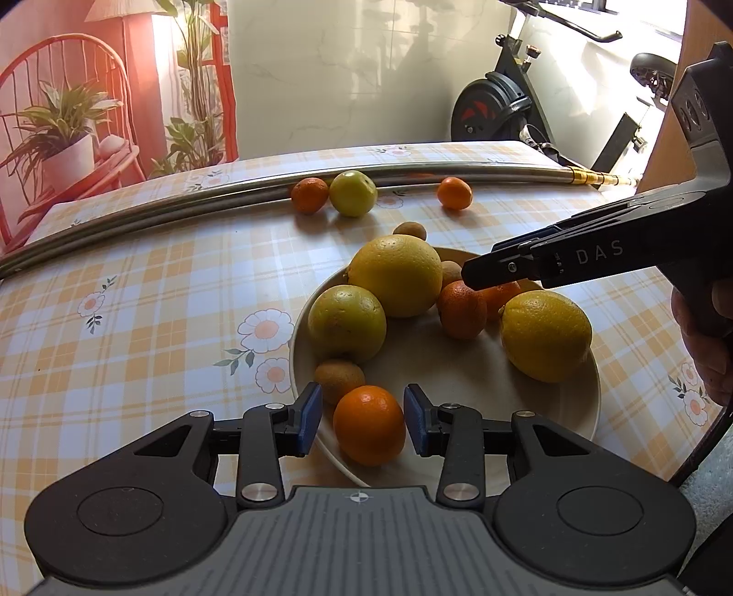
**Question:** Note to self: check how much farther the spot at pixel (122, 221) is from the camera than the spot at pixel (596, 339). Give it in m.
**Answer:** 0.058 meters

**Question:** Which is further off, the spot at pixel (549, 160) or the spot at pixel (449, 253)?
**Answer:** The spot at pixel (549, 160)

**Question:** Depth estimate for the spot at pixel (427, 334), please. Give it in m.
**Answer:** 0.232 meters

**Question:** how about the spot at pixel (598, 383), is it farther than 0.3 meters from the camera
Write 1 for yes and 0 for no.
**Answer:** 0

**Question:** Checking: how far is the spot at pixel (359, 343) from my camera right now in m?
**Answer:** 0.187 meters

